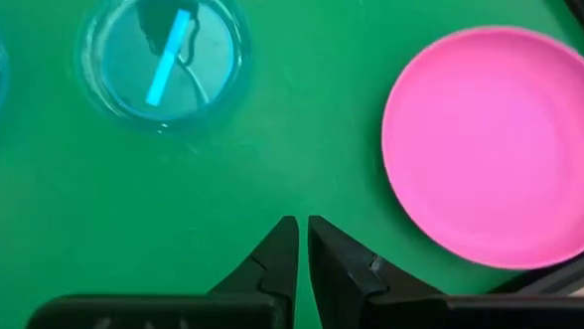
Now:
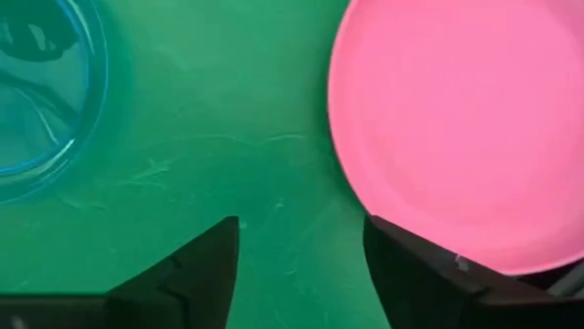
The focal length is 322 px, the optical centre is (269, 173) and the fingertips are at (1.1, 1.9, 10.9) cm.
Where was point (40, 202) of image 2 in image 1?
[173, 144]
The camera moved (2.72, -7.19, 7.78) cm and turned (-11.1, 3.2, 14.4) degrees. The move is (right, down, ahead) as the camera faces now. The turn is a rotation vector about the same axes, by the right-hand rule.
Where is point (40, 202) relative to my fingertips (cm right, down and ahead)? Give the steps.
Same point in image 1: (173, 144)
Lens distortion: small
Without the rotation = (173, 144) rotated by (11.1, -3.2, -14.4) degrees = (138, 108)
Disparity in x = 138 - 40 = 98 px
Pixels from centre = 138 - 269 = -131 px
Depth = (focal length * move right - pixels from centre * move ahead) / disparity = (322 * 2.72 - (-131) * 7.78) / 98 = (875.84 - (-1019.18)) / 98 = 1895.02 / 98 = 19.3 cm
Right of the camera ≈ -13.9 cm
Down from the camera ≈ 1.8 cm
From the fingertips = (right, down, depth) - fingertips = (-13.9, 1.8, 19.3) - (1.1, 1.9, 10.9) = (-15.0, -0.1, 8.4) cm
Between the fingers? no
